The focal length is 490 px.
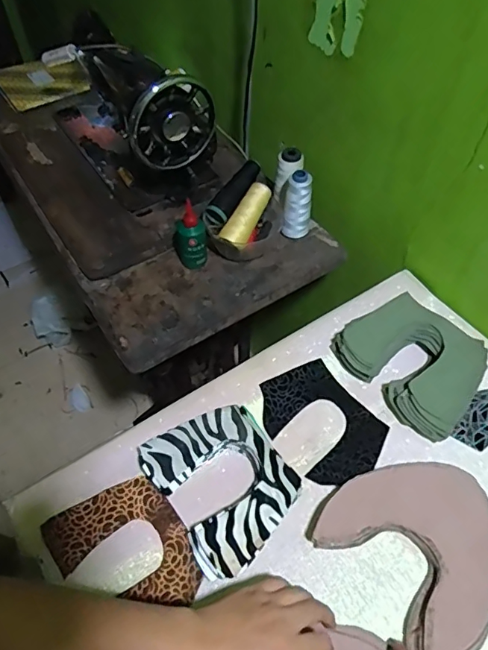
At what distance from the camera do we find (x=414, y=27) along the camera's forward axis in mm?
554

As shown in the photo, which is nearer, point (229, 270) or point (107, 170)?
point (229, 270)

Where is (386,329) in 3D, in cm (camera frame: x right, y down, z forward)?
(18.2, 0.4, 63.6)

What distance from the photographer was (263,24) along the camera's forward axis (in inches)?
28.41

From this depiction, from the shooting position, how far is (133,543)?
52.4cm

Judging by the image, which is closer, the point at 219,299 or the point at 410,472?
the point at 410,472

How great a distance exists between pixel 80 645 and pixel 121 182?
2.241ft

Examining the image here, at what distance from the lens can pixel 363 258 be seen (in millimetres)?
855

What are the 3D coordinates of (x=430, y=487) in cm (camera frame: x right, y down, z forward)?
(19.8, 17.3, 53.7)

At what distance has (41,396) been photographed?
1407 millimetres

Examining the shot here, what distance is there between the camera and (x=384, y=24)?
584 millimetres

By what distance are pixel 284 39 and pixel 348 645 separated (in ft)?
2.510

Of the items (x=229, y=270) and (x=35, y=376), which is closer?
(x=229, y=270)

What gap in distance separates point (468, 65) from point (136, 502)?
0.594 metres

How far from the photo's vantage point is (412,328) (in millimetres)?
638

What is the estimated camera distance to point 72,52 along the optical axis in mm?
780

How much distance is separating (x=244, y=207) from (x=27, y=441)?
96.8cm

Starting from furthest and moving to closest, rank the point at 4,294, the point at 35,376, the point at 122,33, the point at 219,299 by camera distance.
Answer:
1. the point at 4,294
2. the point at 35,376
3. the point at 122,33
4. the point at 219,299

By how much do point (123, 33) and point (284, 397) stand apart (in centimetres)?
101.2

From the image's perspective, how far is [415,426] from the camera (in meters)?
0.590

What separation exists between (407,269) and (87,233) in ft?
1.624

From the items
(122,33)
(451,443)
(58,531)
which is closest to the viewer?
(58,531)

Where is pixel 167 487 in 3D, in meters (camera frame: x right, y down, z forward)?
(-0.082, 0.173, 0.527)
